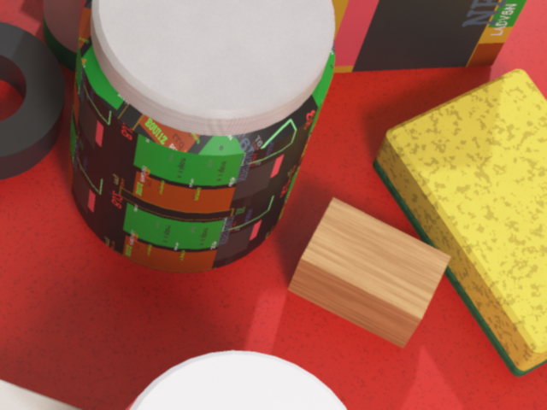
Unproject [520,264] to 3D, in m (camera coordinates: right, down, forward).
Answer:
(0.093, 0.022, 0.586)

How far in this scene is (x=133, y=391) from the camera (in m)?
0.570

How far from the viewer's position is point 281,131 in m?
0.511

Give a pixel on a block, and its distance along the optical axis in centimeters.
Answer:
[368, 272], 57.4 centimeters

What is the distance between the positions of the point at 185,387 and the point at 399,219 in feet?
0.586

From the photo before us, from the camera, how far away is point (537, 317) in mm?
578

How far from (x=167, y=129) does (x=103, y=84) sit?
0.085 ft

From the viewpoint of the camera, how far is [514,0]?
613 mm

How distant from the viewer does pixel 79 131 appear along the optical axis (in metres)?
0.548

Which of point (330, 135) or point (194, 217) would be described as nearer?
point (194, 217)

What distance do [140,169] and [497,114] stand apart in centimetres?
16.2

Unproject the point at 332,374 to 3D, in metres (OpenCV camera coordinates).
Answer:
(0.022, 0.064, 0.586)

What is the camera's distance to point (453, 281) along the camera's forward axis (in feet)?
1.989

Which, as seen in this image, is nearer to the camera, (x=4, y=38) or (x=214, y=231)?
(x=214, y=231)

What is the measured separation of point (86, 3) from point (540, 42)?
22.9cm

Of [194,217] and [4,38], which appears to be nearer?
[194,217]

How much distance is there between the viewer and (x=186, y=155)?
0.506m

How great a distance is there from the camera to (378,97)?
64.3 centimetres
